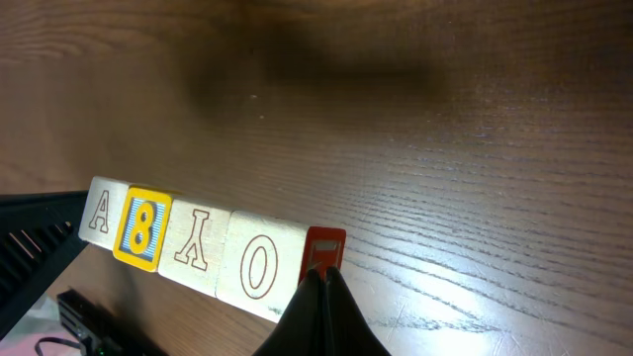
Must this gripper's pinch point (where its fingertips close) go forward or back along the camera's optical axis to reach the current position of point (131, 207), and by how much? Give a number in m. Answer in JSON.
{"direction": "forward", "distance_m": 0.044}

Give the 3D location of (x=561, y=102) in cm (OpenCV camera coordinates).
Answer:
(11.5, -3.5, 14.8)

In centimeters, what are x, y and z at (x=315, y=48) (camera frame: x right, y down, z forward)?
(0.1, -8.6, 21.5)

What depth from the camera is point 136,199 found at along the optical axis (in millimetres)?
138

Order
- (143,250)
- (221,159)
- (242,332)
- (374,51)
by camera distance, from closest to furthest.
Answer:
(143,250) → (374,51) → (221,159) → (242,332)

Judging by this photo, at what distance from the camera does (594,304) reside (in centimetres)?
15.4

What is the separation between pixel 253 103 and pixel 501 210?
0.609 feet

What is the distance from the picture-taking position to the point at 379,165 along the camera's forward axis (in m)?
0.203

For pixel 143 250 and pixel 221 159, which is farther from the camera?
pixel 221 159

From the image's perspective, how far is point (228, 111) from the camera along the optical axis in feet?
0.884

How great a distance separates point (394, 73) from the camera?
0.620 ft

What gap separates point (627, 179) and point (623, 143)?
1.6cm

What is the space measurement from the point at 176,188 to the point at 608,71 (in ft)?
1.104

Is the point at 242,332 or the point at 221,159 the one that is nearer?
the point at 221,159

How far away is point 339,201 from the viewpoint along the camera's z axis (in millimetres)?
224

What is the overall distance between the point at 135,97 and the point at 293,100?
0.212 meters

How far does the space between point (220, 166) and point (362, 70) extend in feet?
0.509

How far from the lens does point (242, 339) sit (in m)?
0.313

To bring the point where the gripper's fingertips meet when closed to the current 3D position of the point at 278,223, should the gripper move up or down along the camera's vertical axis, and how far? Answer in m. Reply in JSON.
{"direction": "up", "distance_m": 0.019}

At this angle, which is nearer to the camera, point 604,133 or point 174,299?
point 604,133

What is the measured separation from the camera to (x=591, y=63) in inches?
5.52

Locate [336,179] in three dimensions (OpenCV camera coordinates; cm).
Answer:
(1.6, 0.2, 22.2)

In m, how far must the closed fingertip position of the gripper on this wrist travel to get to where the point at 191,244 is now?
0.053

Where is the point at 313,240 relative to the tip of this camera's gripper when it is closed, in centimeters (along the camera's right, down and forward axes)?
(0.0, -1.4, 0.8)

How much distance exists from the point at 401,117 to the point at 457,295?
11.1 cm

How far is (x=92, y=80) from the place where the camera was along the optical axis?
0.393 meters

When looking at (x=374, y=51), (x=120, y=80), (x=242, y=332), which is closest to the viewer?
(x=374, y=51)
